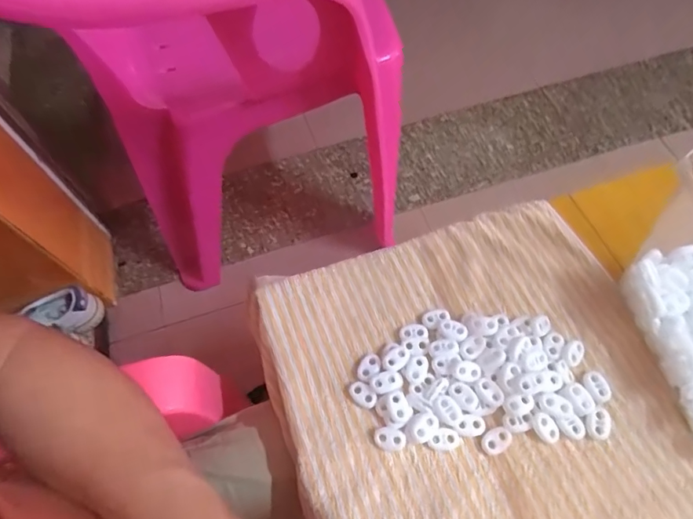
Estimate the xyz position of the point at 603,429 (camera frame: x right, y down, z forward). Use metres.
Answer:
(0.179, 0.119, 0.323)

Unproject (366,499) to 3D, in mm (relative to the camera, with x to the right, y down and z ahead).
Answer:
(14, 166, 311)

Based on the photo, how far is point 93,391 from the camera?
29.0cm

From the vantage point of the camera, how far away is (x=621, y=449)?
0.322 metres

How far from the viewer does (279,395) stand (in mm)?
348

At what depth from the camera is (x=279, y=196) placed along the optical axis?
3.331ft

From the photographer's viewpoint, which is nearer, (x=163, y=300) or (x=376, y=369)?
(x=376, y=369)

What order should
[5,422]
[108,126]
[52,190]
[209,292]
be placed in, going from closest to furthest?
[5,422] → [52,190] → [209,292] → [108,126]

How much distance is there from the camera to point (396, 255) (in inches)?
15.71

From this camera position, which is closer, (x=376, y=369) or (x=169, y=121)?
(x=376, y=369)

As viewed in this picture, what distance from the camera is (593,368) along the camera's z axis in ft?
1.141

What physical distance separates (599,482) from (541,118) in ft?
3.316

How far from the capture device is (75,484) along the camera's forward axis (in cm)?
27.8

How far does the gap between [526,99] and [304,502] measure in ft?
3.721

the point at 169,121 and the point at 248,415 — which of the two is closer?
the point at 248,415

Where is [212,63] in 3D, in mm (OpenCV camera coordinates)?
(-151, -220, 498)

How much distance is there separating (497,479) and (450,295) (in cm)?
14.0

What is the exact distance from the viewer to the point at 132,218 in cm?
104.7

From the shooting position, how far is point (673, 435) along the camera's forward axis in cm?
32.6

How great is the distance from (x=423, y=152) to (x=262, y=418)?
865mm

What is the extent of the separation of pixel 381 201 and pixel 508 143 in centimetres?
50.5

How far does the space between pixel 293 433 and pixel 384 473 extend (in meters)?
0.071

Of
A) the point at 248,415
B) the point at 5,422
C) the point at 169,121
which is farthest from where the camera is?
the point at 169,121
